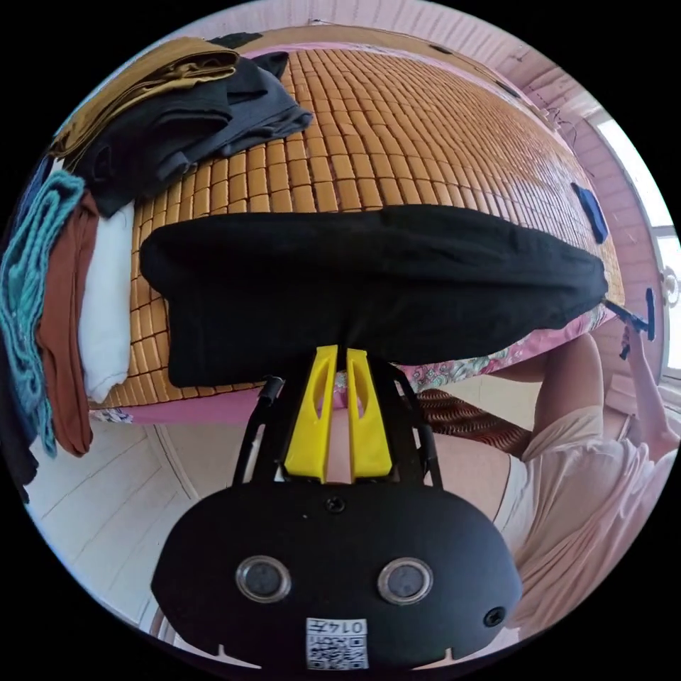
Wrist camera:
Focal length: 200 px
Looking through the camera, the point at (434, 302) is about 8 in away.
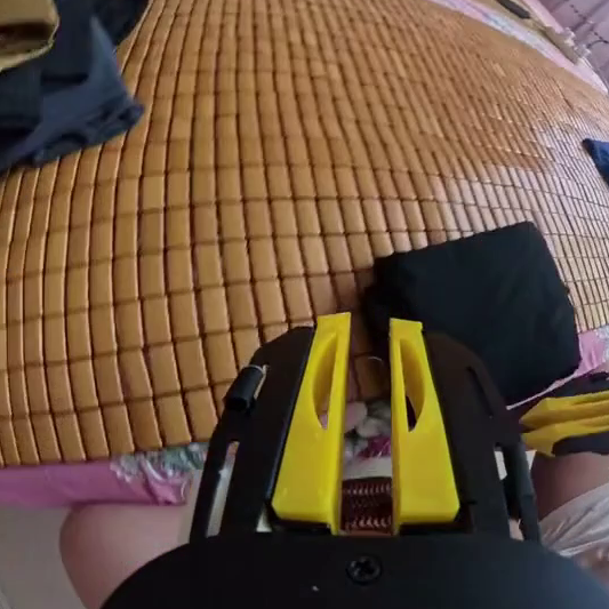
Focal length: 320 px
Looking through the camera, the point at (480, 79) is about 20 in away.
